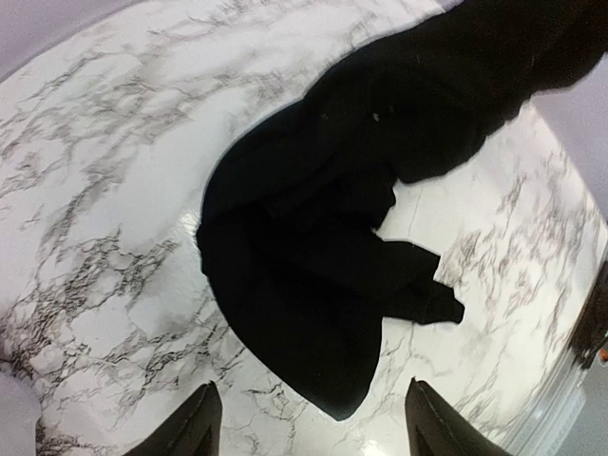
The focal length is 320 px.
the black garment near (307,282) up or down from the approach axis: Down.
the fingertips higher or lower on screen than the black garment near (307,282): Lower.
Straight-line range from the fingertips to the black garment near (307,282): 13 cm.
